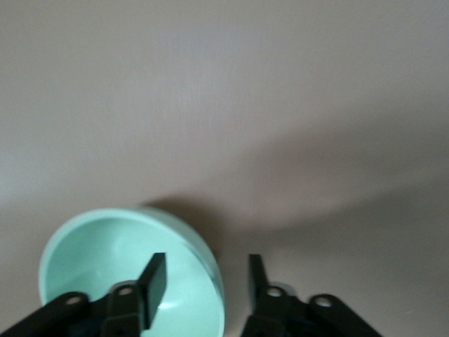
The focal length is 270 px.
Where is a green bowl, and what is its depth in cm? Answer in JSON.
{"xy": [103, 247], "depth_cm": 21.8}
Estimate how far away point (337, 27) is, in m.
0.18
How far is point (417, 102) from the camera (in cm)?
17.9
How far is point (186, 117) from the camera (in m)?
0.21
